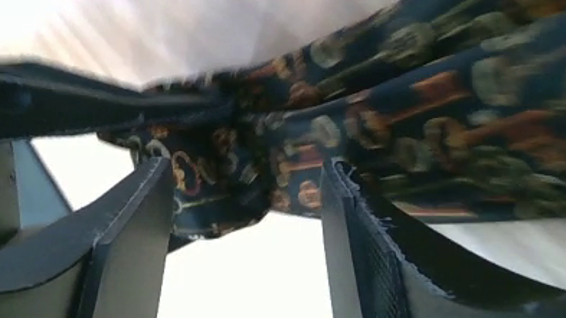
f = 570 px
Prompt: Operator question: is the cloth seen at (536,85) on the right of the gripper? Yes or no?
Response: yes

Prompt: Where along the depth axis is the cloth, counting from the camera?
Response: 11.2 centimeters

